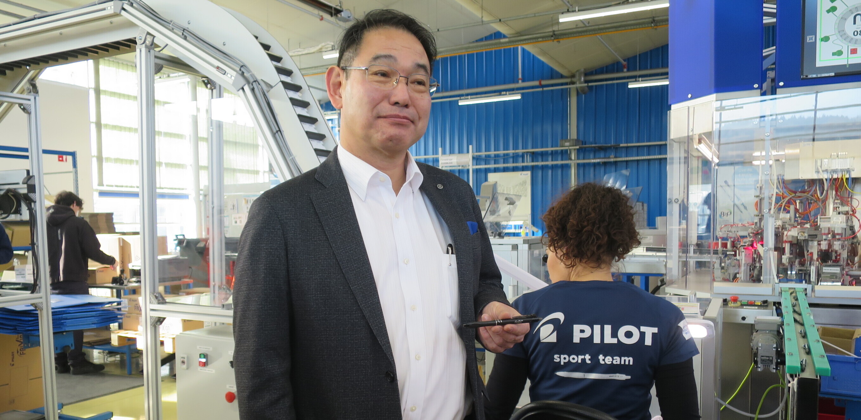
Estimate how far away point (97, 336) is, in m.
5.48
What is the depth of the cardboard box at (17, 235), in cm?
388.3
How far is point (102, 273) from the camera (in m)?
6.04
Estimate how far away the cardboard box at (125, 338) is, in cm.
526.6
